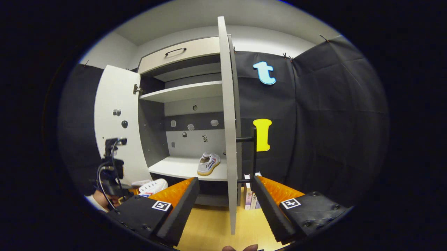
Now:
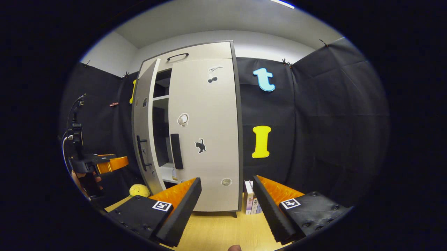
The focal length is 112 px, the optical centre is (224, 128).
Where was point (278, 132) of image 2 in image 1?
[279, 125]
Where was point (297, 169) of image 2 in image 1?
[297, 164]
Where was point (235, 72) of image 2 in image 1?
[233, 65]
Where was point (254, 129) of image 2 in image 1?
[254, 122]
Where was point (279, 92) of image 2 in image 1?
[280, 85]
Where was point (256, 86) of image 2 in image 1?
[256, 79]
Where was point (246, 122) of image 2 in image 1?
[246, 115]
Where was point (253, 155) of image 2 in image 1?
[253, 149]
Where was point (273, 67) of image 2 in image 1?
[274, 61]
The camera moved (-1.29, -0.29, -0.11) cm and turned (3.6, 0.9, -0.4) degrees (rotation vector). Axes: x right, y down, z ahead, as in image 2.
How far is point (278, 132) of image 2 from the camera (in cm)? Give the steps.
In image 1: (279, 125)
Lens distortion: too large to triangulate
Estimated depth ~ 96.7 cm
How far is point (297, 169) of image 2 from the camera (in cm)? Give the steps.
In image 1: (297, 164)
Lens distortion: too large to triangulate
Estimated depth ~ 87.4 cm
